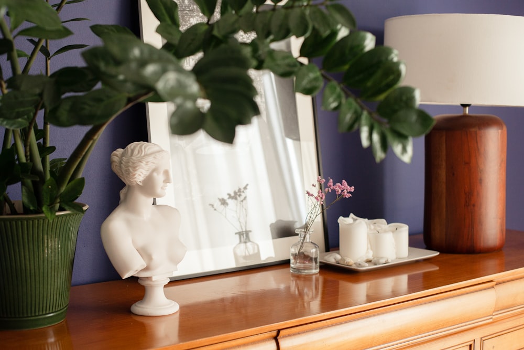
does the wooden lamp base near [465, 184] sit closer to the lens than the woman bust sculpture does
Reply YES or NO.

NO

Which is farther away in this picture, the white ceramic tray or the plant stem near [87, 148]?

Looks like the white ceramic tray.

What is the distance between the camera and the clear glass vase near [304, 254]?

The clear glass vase near [304, 254] sits about 173 centimetres away.

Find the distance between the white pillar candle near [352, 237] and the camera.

Its depth is about 178 centimetres.

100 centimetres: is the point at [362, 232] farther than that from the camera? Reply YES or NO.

YES

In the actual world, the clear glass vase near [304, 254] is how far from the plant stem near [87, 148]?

Best guess: 63 centimetres.

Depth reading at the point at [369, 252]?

It's about 181 centimetres away.

